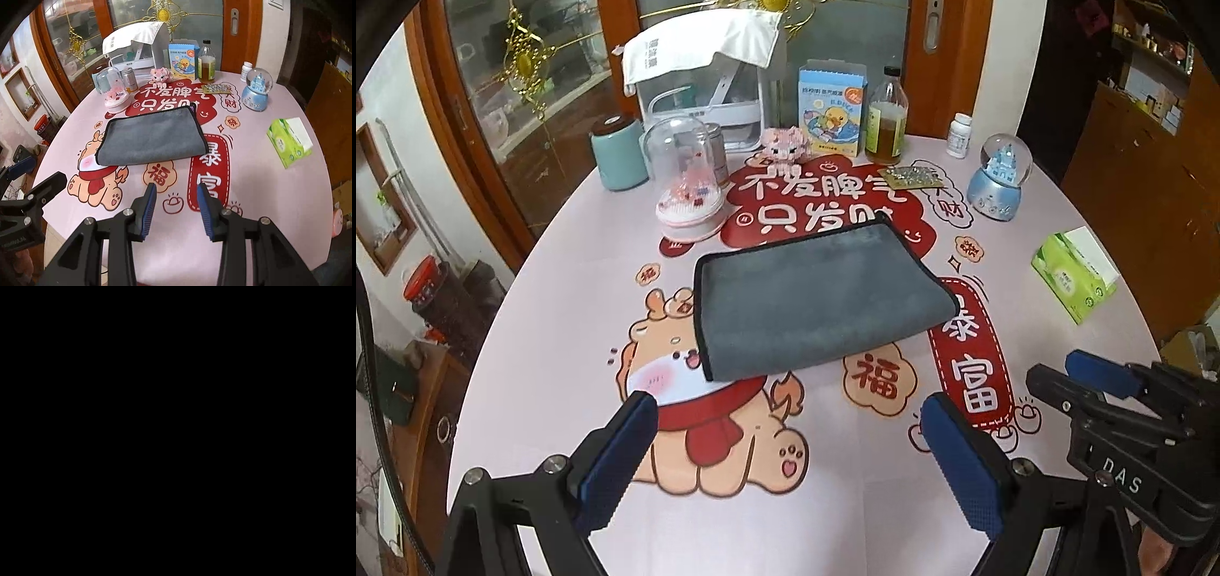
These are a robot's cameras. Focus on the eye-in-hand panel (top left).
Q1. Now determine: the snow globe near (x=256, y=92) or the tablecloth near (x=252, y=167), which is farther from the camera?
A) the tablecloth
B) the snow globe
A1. B

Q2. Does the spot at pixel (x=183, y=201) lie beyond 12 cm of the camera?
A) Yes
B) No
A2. A

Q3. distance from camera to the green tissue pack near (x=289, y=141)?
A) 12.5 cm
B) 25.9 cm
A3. B

